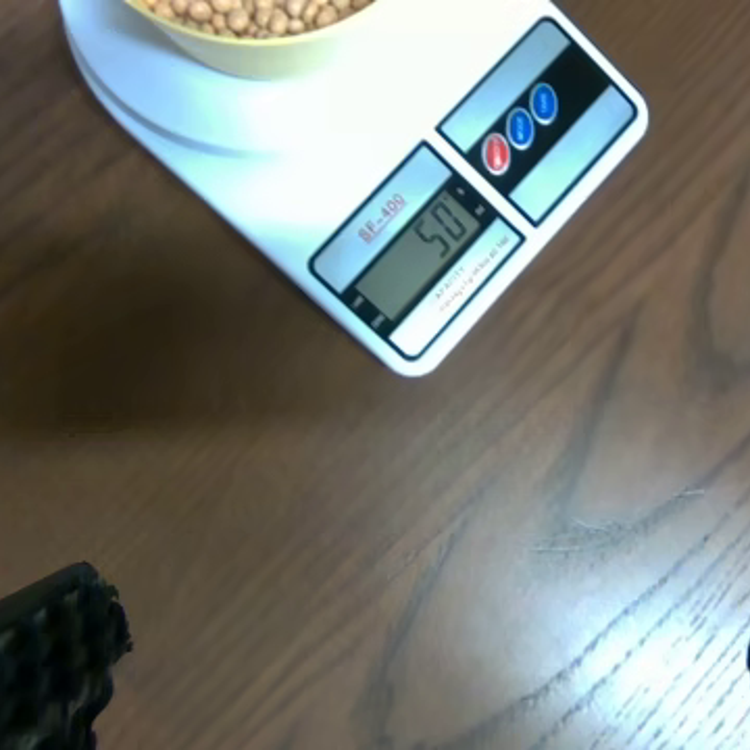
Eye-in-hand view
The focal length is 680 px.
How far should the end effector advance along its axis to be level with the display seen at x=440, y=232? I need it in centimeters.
18.9 cm or so.
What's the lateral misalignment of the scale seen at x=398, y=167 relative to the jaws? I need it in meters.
It's 0.017 m left.
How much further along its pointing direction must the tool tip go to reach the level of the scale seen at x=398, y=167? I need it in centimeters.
Approx. 19.8 cm.
